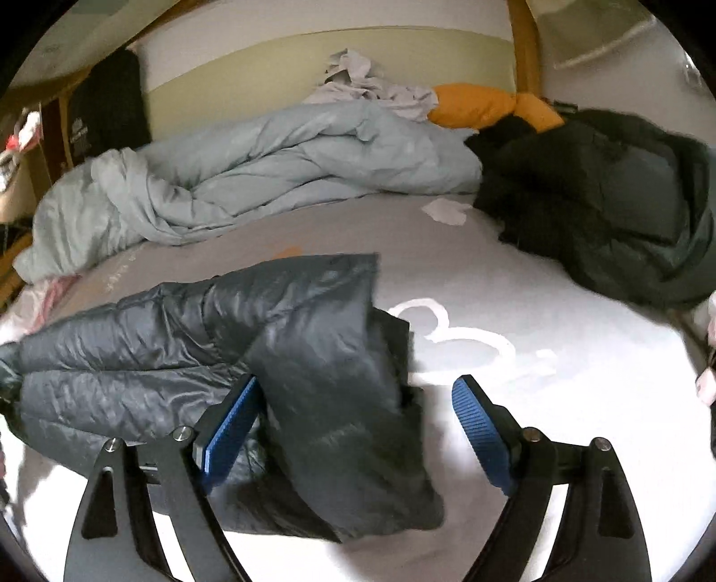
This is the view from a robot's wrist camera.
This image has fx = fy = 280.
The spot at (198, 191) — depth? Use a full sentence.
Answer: The photo places the spot at (198, 191) at a depth of 536 mm.
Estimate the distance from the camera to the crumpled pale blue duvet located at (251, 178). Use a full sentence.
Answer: The photo places the crumpled pale blue duvet located at (251, 178) at a depth of 554 mm.
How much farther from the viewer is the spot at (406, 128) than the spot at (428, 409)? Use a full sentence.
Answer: Relative to the spot at (428, 409), the spot at (406, 128) is further back by 321 mm.
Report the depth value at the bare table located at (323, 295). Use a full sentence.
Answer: I don't see the bare table anywhere in the frame.
